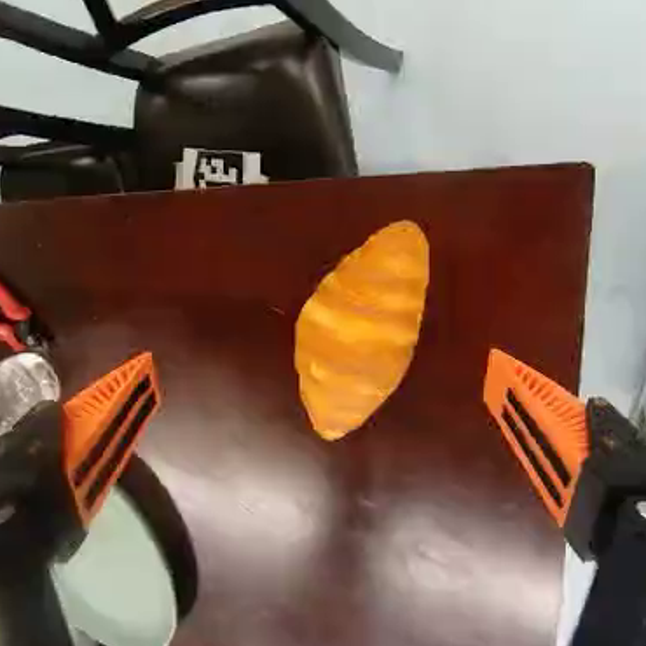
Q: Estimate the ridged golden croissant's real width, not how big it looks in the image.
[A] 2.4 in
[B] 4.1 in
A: A
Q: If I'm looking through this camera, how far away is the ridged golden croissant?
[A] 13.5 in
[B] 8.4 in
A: B
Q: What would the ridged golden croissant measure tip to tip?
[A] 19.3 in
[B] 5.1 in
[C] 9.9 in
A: B
